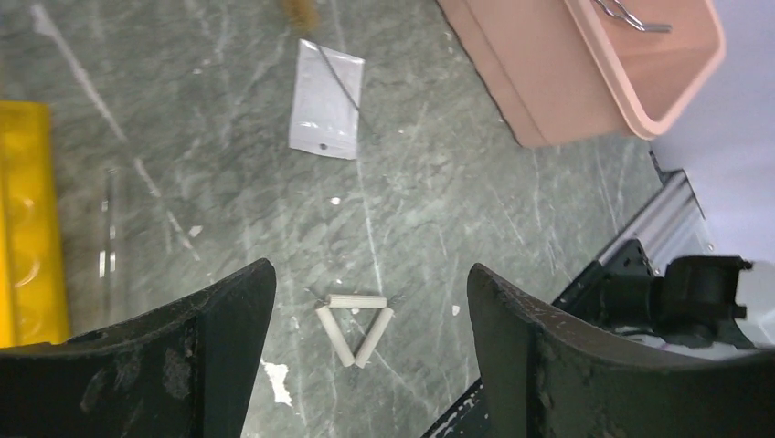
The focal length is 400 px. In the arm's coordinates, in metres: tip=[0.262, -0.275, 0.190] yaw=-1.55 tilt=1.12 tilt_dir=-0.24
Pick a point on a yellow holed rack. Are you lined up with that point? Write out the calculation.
Yellow holed rack: at (33, 300)
Where the gripper would land, going straight down: (269, 277)
Offset right in the picture ≈ -0.137 m
Offset up in the picture ≈ -0.017 m
Picture right, in the arm's axes = (cos(yaw), sin(yaw)) = (cos(-1.55), sin(-1.55)) = (0.021, -1.000)
Picture up, in the arm's axes = (-sin(yaw), cos(yaw)) = (1.000, 0.021)
Move = offset right × picture right + offset up × picture up = -0.137 × (0.021, -1.000) + (-0.017) × (1.000, 0.021) = (-0.020, 0.137) m
Target = tip + move = (0.262, -0.275) + (-0.020, 0.137) = (0.242, -0.138) m
Distance to move = √((-0.020)² + 0.137²) = 0.138 m
Lined up (within 0.02 m)? 0.138 ≥ 0.02, so no
